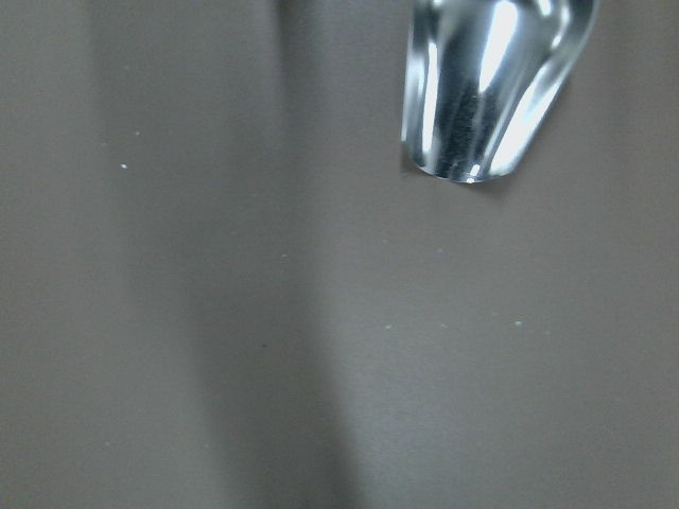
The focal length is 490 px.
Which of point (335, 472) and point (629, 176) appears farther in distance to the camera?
point (335, 472)

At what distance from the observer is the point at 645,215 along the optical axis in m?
0.312

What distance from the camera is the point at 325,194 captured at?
32.0 centimetres

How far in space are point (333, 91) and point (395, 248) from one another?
109mm

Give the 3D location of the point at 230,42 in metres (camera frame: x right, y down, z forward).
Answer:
(-0.071, -0.135, 0.315)

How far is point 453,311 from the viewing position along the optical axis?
0.323 meters

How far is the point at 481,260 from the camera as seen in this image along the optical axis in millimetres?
320

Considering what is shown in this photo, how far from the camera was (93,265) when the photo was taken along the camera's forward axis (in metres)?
0.331

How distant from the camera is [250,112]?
0.318 m

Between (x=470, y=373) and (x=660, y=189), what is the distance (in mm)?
169

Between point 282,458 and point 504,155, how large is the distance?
248mm

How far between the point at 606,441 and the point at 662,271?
11.8cm

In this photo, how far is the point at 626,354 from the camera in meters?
0.320

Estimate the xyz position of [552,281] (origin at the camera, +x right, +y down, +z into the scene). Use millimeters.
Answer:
(137, 19, 319)

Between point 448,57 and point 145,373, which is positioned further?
point 145,373

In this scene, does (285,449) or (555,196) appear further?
(285,449)

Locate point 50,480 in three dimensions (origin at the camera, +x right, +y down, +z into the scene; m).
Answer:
(-0.206, 0.162, 0.346)

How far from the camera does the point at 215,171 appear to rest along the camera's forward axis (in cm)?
32.2

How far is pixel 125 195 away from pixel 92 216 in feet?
0.089

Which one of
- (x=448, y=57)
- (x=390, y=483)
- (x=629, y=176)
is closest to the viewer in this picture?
(x=448, y=57)

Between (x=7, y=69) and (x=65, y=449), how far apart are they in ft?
0.857

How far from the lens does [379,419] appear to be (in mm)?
332

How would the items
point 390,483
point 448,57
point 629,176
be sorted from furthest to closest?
1. point 390,483
2. point 629,176
3. point 448,57
